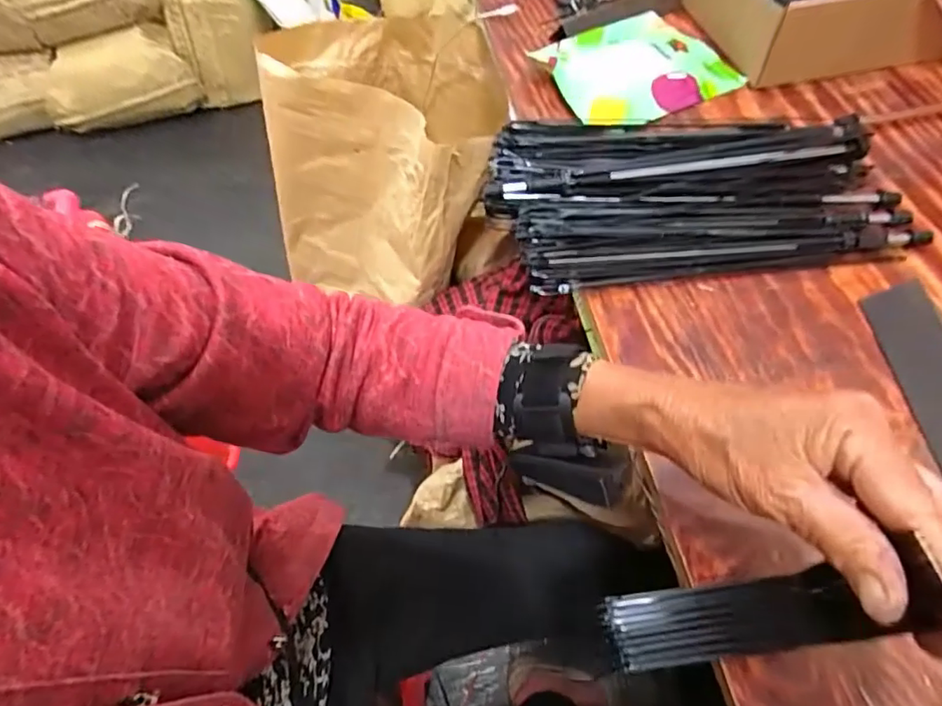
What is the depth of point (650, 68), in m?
0.598
